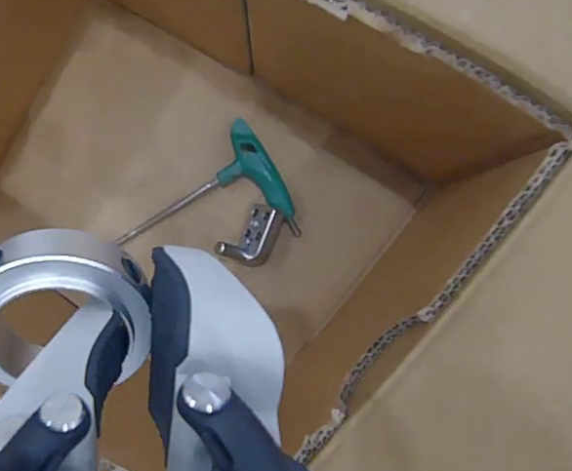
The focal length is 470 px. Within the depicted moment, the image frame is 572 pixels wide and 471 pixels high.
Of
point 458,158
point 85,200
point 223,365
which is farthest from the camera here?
point 85,200

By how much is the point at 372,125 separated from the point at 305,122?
0.186 ft

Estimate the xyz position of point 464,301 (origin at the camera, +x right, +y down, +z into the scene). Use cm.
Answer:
(6.4, 2.5, 19.2)

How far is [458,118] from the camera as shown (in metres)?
0.237

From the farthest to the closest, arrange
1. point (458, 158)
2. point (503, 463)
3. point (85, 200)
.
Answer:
1. point (85, 200)
2. point (458, 158)
3. point (503, 463)

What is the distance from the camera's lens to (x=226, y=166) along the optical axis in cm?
34.0

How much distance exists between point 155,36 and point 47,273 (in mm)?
292

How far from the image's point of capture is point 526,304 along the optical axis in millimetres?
186

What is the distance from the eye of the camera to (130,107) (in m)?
0.348

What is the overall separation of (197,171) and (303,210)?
0.082 metres

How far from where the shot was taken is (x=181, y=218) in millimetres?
349

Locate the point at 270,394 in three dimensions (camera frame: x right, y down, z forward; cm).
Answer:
(-0.3, 3.0, 8.8)

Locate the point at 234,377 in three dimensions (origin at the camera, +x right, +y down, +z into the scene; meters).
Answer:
(-0.010, 0.027, 0.087)

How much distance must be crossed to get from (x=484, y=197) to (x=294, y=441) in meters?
0.139

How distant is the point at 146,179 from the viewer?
1.142 feet

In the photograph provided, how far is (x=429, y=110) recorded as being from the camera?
9.68 inches

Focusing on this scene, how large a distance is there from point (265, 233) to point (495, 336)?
0.174m

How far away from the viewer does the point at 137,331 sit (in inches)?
4.71

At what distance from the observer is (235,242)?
1.144ft

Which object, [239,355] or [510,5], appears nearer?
[239,355]

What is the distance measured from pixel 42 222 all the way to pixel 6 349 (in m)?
0.258

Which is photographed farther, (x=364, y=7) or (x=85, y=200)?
(x=85, y=200)

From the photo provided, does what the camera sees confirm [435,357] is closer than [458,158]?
Yes
